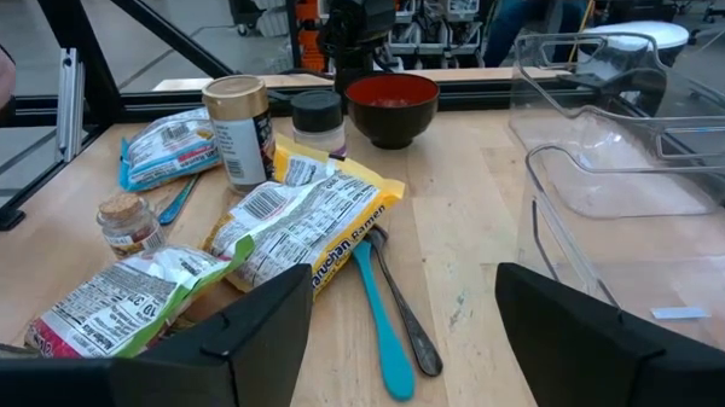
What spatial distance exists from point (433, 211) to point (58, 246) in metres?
0.357

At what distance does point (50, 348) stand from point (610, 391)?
0.844 feet

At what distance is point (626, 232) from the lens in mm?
350

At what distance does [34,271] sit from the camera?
340 millimetres

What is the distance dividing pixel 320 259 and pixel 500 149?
0.301m

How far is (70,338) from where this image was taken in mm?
201

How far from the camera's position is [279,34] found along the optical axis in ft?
8.596

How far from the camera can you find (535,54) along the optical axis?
1.652ft

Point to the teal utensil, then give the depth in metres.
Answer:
(382,330), 0.269 metres

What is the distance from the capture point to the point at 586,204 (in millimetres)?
381

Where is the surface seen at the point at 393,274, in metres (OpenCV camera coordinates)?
(0.025, 0.059, 0.321)

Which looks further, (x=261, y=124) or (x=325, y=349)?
(x=261, y=124)

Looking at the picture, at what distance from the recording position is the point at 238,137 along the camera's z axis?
1.229 ft

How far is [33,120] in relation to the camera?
1.908 feet

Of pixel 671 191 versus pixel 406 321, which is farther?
pixel 671 191

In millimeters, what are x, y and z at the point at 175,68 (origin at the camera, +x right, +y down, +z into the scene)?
(-1545, -1118, 3245)

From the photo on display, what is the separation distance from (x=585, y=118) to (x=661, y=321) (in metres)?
0.176

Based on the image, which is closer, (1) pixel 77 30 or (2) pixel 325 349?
(2) pixel 325 349
